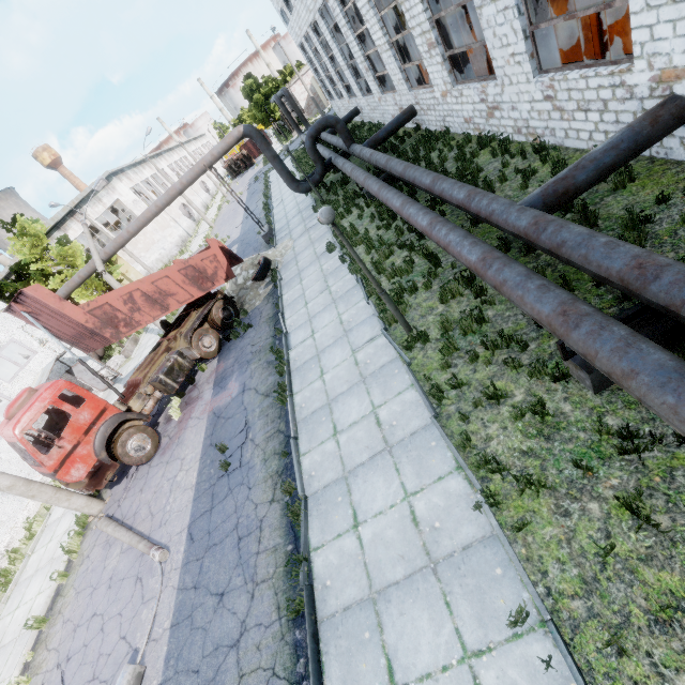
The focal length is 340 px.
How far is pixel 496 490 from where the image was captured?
485 centimetres

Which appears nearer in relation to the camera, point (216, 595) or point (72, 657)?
point (216, 595)

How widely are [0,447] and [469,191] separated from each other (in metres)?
20.8

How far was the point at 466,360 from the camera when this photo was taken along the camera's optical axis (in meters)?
6.60

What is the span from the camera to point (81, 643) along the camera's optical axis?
7.82 m

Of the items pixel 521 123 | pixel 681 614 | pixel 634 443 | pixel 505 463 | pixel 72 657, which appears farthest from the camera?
pixel 521 123

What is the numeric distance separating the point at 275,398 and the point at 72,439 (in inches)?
246

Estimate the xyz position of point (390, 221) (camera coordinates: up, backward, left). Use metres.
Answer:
(4.47, -12.61, -1.75)

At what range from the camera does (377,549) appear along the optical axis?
529 cm

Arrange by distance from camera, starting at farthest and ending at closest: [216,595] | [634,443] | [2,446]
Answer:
[2,446]
[216,595]
[634,443]

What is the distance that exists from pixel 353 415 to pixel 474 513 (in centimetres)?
315

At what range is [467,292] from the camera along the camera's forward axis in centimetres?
778

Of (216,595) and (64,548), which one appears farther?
(64,548)

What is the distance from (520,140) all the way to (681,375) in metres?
10.2

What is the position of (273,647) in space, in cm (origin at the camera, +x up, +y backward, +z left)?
(-468, -527, 106)

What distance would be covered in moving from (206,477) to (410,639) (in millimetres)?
6547

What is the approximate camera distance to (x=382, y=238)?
1136 centimetres

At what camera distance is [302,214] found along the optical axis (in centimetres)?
2030

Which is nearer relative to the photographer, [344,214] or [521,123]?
[521,123]

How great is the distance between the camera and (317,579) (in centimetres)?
555

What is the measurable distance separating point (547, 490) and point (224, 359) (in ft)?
38.1

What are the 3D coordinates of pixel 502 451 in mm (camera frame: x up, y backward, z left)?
(-1631, -5141, -2402)

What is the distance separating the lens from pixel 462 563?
453 cm
